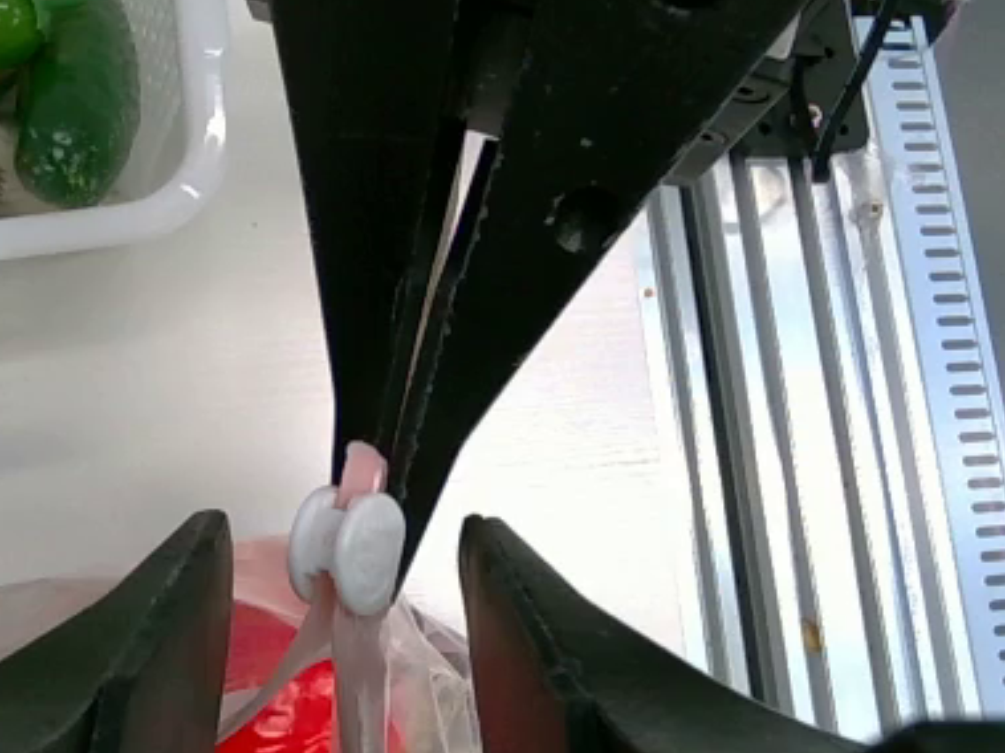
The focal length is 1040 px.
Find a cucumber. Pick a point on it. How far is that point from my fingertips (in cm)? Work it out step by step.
Where the fingertips would meet: pixel (354, 547), depth: about 14.9 cm
Cucumber: pixel (78, 112), depth: about 33.6 cm
Ahead = object depth - fingertip depth = 33.6 - 14.9 = 18.7 cm
Right of the fingertips: about -9.2 cm
Down from the fingertips: about -11.7 cm
Distance = sqrt(ahead^2 + right^2 + down^2) = sqrt(18.7^2 + (-9.2)^2 + (-11.7)^2) = 23.9 cm
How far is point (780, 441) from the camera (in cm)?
46.1
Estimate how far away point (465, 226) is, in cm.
12.5
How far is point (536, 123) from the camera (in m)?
0.103
